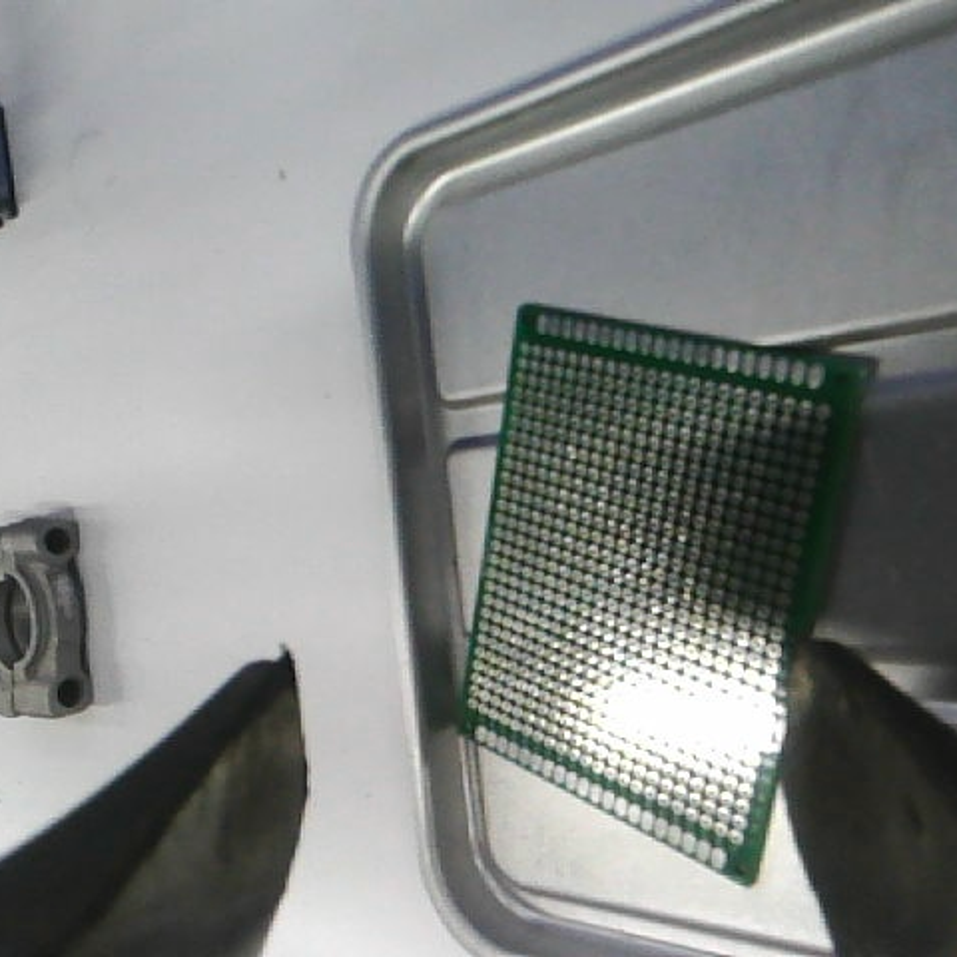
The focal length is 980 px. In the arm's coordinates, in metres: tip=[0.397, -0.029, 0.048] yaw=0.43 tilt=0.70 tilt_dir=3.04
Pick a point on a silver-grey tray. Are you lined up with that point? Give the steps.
Silver-grey tray: at (920, 184)
Going straight down, the gripper lands at: (708, 656)
Gap right in the image ≈ 0.032 m
Gap up in the image ≈ 0.066 m
Image right, in the arm's axes = (cos(yaw), sin(yaw)) = (cos(0.43), sin(0.43)) = (0.909, 0.417)
Image up, in the arm's axes = (-sin(yaw), cos(yaw)) = (-0.417, 0.909)
Move = gap right * image right + gap up * image up = 0.032 * (0.909, 0.417) + 0.066 * (-0.417, 0.909) = (0.002, 0.073) m
Target = tip + move = (0.397, -0.029) + (0.002, 0.073) = (0.399, 0.044) m
Length of the move = sqrt(0.002^2 + 0.073^2) = 0.073 m
Lined up (within 0.02 m)? 0.073 >= 0.02, so no
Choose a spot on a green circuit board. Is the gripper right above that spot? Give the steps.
Green circuit board: at (672, 463)
Going straight down, the gripper lands at: (708, 656)
Gap right in the image ≈ -0.004 m
Gap up in the image ≈ 0.029 m
Image right, in the arm's axes = (cos(yaw), sin(yaw)) = (cos(0.43), sin(0.43)) = (0.909, 0.417)
Image up, in the arm's axes = (-sin(yaw), cos(yaw)) = (-0.417, 0.909)
Move = gap right * image right + gap up * image up = -0.004 * (0.909, 0.417) + 0.029 * (-0.417, 0.909) = (-0.016, 0.025) m
Target = tip + move = (0.397, -0.029) + (-0.016, 0.025) = (0.381, -0.004) m
Length of the move = sqrt((-0.016)^2 + 0.025^2) = 0.030 m
Lined up (within 0.02 m)? 0.030 >= 0.02, so no
